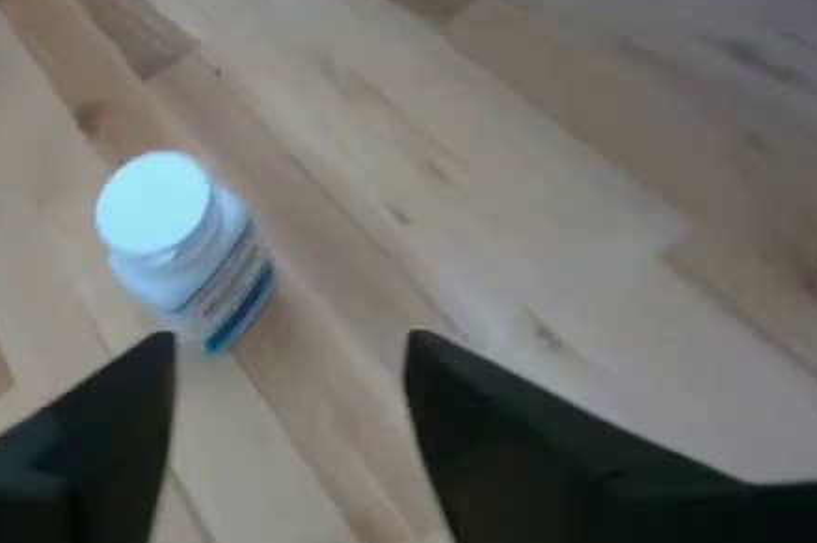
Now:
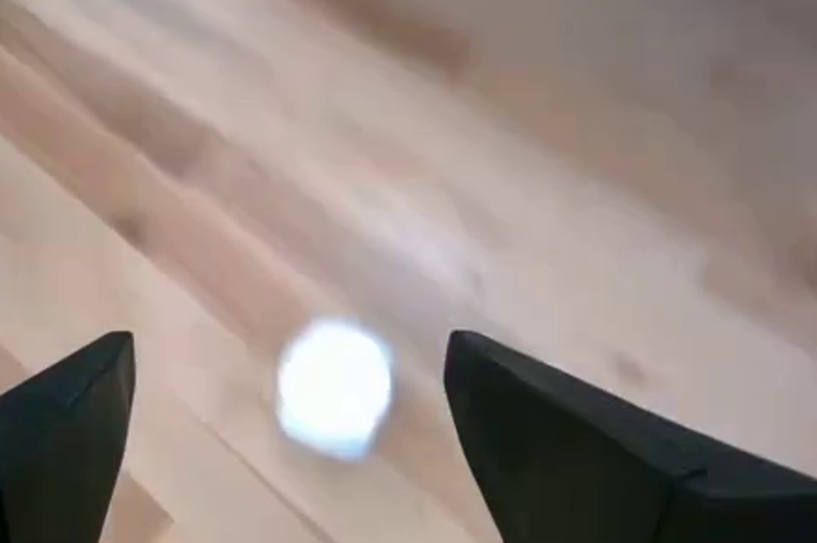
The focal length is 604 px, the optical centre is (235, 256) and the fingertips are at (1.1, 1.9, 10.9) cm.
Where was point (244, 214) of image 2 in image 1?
[190, 114]
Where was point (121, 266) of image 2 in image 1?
[64, 144]
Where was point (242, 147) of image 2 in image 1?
[215, 62]
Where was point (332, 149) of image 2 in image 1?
[299, 72]
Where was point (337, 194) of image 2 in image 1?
[290, 111]
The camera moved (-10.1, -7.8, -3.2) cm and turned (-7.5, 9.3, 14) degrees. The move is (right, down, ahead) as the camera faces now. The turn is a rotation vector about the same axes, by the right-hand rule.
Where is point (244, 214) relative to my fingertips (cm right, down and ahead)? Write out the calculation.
Same point in image 1: (190, 114)
Lens distortion: small
Without the rotation = (190, 114) rotated by (7.5, -9.3, -14) degrees = (40, 51)
Parallax in x = 40 − 244 = -204 px
Pixels from centre = 40 − 235 = -195 px
Depth = (focal length × move right − pixels from centre × move ahead) / parallax = (604 × (-10.1) − (-195) × (-3.2)) / (-204) = (-6100.4 − 624) / (-204) = -6724.4 / (-204) = 33.0 cm
Right of the camera = (x − centre x) × depth / focal length = (244 − 235) × 33.0 / 604 = 0.5 cm
Down from the camera = (y − centre y) × depth / focal length = (214 − 256) × 33.0 / 604 = -2.3 cm
Offset = (right, down, depth) − fingertips = (0.5, -2.3, 33.0) − (1.1, 1.9, 10.9) = (-0.6, -4.2, 22.1) cm
Would closing now pinch that exact spot? no
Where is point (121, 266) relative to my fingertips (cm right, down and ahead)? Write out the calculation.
Same point in image 1: (64, 144)
Lens distortion: small
Without the rotation = (64, 144) rotated by (7.5, -9.3, -14) degrees = (-89, 112)
Parallax in x = -89 − 121 = -210 px
Pixels from centre = -89 − 235 = -324 px
Depth = (focal length × move right − pixels from centre × move ahead) / parallax = (604 × (-10.1) − (-324) × (-3.2)) / (-210) = (-6100.4 − 1036.8) / (-210) = -7137.2 / (-210) = 34.0 cm
Right of the camera = (x − centre x) × depth / focal length = (121 − 235) × 34.0 / 604 = -6.4 cm
Down from the camera = (y − centre y) × depth / focal length = (266 − 256) × 34.0 / 604 = 0.6 cm
Offset = (right, down, depth) − fingertips = (-6.4, 0.6, 34.0) − (1.1, 1.9, 10.9) = (-7.5, -1.3, 23.1) cm
Would closing now pinch that exact spot? no
